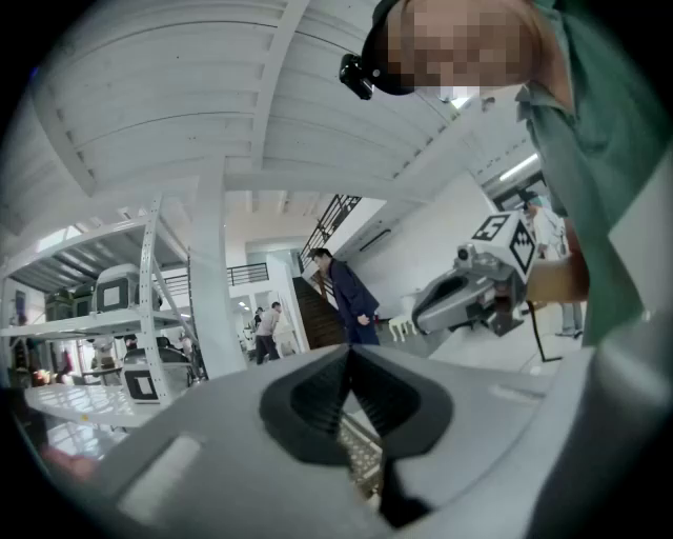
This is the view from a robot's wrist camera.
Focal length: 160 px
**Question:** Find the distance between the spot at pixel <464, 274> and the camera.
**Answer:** Roughly 18.8 cm

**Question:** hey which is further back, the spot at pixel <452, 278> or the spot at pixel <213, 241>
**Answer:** The spot at pixel <213, 241>

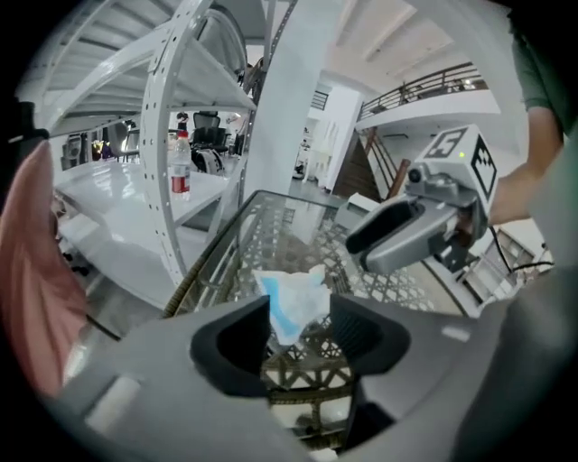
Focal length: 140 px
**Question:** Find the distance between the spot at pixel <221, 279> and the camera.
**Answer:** Roughly 18.9 cm

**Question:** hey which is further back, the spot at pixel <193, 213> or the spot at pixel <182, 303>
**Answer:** The spot at pixel <193, 213>

